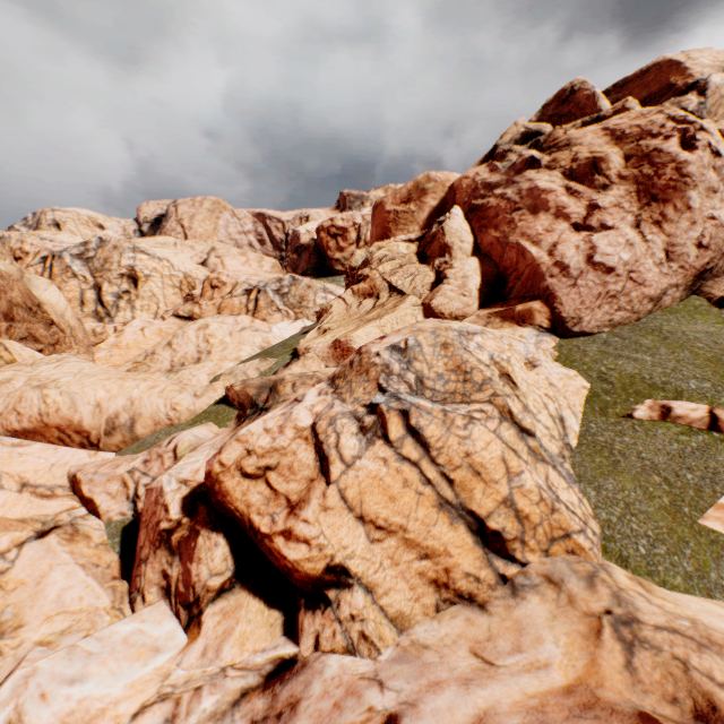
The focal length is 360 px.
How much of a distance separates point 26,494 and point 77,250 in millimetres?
45389

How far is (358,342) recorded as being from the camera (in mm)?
10211

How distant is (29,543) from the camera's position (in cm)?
684

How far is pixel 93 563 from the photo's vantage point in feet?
21.3

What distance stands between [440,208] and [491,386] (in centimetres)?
1134

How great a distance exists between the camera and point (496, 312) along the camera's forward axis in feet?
33.3

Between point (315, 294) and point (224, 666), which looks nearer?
point (224, 666)

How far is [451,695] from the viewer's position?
140 inches

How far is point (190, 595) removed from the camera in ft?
17.9

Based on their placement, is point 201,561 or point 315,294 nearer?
point 201,561

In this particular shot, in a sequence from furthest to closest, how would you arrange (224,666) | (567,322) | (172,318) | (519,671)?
(172,318) → (567,322) → (224,666) → (519,671)

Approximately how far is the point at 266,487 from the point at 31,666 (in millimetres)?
3228

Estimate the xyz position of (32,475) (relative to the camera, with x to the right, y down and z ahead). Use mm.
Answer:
(-7608, 2623, 8352)

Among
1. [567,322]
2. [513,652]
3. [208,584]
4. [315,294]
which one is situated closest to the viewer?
[513,652]

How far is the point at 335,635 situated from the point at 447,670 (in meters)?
1.45

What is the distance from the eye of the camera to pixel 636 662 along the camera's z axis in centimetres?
375

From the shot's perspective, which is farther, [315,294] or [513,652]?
[315,294]

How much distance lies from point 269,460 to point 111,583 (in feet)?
11.8

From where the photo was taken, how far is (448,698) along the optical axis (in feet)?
11.5

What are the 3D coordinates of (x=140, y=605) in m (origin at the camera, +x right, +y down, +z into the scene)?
(-3.54, 3.90, 5.80)

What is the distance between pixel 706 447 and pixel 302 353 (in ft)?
29.7

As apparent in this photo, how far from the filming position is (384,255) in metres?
13.1

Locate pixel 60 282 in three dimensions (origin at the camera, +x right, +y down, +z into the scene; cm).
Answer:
(-3279, -867, 3938)
